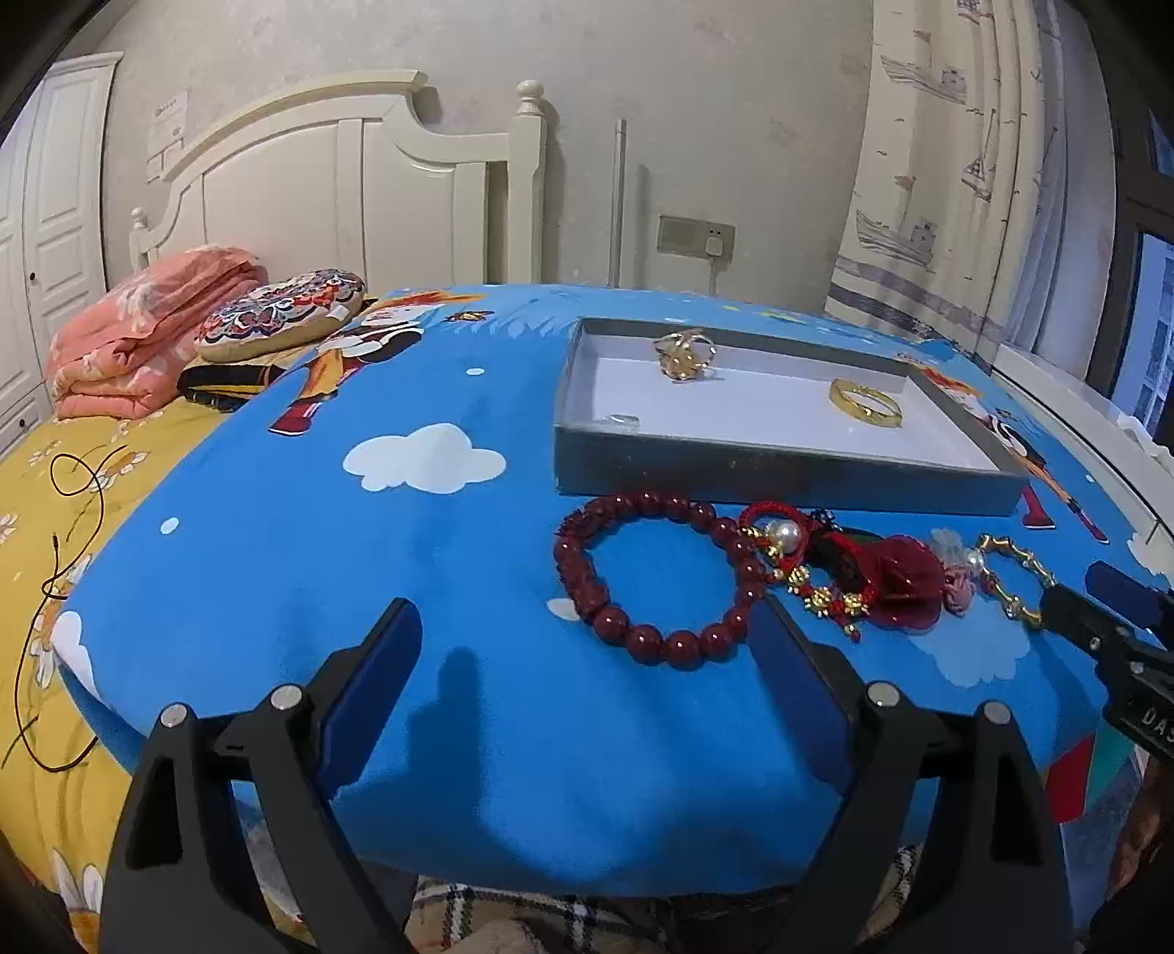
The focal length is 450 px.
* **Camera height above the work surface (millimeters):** 122
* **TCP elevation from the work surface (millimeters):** 16
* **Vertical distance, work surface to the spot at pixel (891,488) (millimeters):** 16
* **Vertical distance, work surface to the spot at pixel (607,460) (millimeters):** 19
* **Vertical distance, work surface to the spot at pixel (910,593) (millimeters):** 18
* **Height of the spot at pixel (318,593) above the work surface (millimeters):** 0
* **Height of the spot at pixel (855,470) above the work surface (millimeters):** 24
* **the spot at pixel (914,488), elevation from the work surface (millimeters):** 17
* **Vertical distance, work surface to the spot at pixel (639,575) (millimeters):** 0
